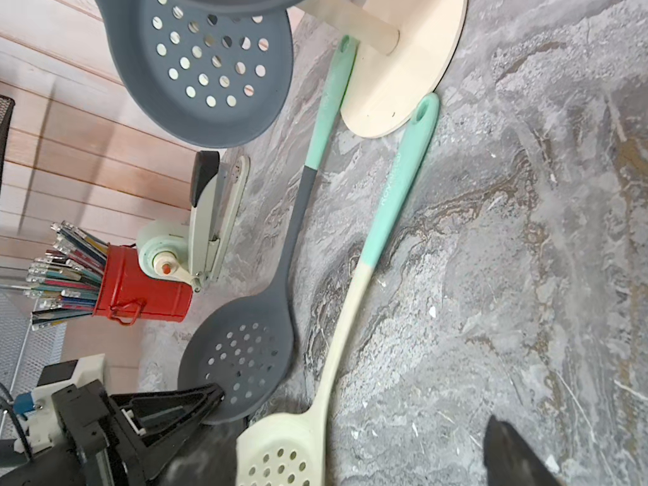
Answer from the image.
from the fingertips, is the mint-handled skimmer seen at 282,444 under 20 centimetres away No
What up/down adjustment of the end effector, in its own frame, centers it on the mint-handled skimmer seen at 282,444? 19.4 centimetres down
